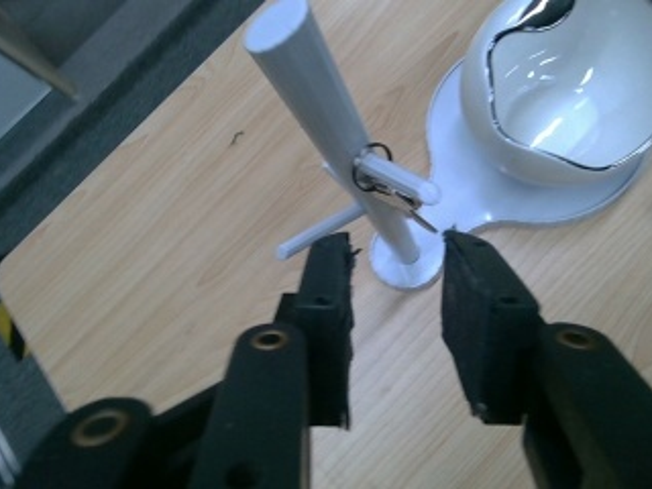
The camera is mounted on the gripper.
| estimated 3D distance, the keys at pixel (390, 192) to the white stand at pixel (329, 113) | 1.6 inches |
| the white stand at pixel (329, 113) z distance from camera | 5.7 inches |
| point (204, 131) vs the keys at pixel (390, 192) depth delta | 10.5 inches |
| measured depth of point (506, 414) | 3.0 inches |
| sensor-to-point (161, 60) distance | 48.7 inches |
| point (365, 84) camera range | 15.8 inches |
